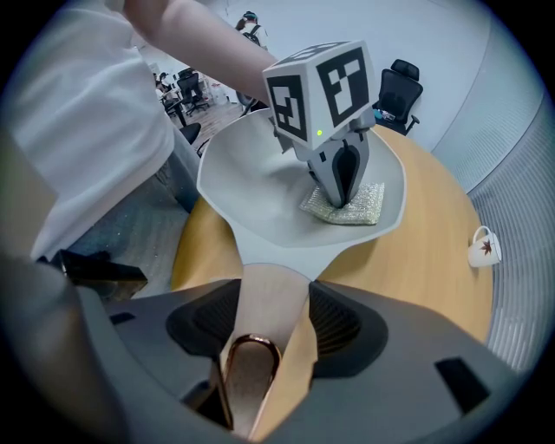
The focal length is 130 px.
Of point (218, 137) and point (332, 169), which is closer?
point (332, 169)

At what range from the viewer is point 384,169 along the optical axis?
0.179 meters

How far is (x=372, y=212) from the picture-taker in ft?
0.496

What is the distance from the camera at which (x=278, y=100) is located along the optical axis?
0.088m

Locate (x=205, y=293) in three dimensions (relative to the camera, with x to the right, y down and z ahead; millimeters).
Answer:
(-39, 42, 61)

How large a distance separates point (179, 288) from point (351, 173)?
34.1cm

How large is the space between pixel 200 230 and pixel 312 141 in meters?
0.236

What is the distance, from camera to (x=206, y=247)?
0.212 meters

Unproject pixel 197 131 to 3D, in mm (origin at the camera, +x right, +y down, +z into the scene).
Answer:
(-812, -885, 1067)

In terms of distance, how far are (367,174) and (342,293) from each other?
0.758 feet

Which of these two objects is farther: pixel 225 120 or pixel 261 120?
pixel 225 120

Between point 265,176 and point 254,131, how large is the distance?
108 mm

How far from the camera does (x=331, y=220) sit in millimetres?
184

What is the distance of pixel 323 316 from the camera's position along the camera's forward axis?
6.8cm

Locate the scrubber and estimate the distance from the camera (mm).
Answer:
[351, 207], 176 mm

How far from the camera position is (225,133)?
0.725 ft

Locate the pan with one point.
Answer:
(252, 186)

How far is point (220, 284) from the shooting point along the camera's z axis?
0.078 m

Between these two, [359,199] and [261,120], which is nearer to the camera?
[359,199]
